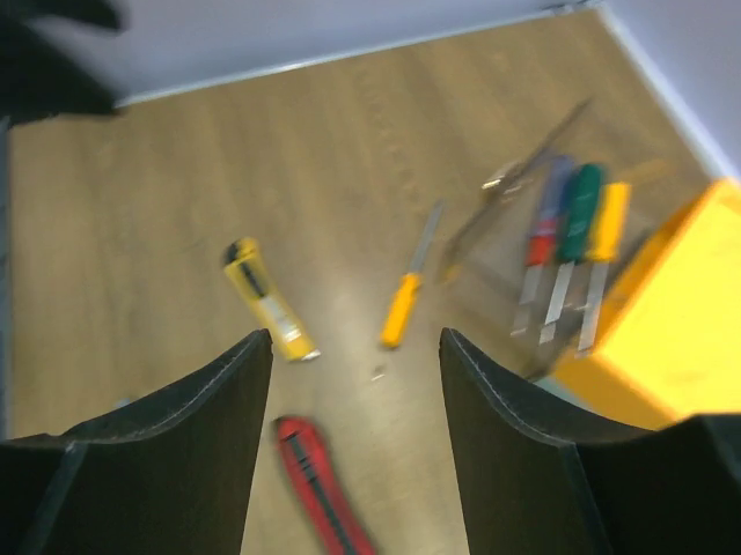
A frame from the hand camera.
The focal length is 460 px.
<question>Would cropping away the right half of this picture keep the part of the yellow-topped box at (x=662, y=364) in view?
A) no
B) yes</question>
<answer>A) no</answer>
<question>On a round trip from its current spot to the green-handled screwdriver at (x=585, y=185) and back, does the gripper's outbound leg head left in the camera view?
A) yes
B) no</question>
<answer>B) no</answer>
<question>Sliding the orange-handled screwdriver at (x=405, y=297) toward the green-handled screwdriver at (x=585, y=185)? Push it left or right, as the camera sees it?
A) right
B) left</question>
<answer>A) right</answer>
<question>Taking min over x of the image's centre point and the yellow-topped box at (x=662, y=364), which would be picked, the centre or the object?
A) the object
B) the centre</question>
<answer>B) the centre</answer>
